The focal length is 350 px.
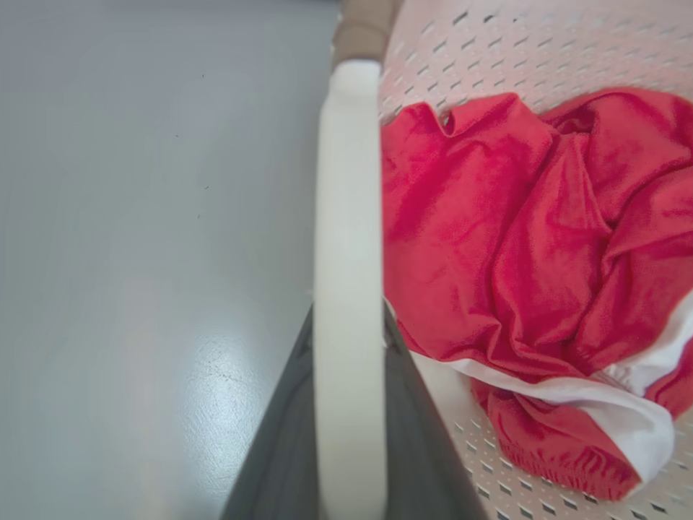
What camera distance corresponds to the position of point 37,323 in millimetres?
301

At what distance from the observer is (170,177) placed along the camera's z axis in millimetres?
294

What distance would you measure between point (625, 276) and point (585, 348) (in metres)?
0.041

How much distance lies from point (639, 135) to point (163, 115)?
1.087 feet

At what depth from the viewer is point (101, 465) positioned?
25.9cm

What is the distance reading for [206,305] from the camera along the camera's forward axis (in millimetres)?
290

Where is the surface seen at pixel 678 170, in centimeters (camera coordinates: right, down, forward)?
(16.1, -4.4, 16.4)

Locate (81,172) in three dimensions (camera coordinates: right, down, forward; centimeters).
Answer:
(-22.9, -7.6, 30.8)

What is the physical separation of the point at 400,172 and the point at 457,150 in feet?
0.117

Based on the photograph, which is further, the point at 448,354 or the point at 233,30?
the point at 233,30

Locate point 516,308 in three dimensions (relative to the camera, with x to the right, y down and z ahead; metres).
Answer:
(0.089, 0.026, 0.181)

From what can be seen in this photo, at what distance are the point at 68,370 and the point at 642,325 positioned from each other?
15.32 inches

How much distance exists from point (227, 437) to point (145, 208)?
0.653 ft

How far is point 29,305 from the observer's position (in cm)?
30.3

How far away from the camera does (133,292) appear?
0.939ft

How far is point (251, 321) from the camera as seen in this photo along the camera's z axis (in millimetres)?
289

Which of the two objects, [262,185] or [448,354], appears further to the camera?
[262,185]

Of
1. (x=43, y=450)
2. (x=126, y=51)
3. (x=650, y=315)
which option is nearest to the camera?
(x=650, y=315)

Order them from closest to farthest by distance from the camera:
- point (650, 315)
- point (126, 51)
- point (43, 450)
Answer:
point (650, 315) < point (43, 450) < point (126, 51)

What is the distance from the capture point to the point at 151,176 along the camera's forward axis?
29.4 cm

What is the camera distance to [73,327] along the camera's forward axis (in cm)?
29.0

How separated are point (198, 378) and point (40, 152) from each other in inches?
9.69
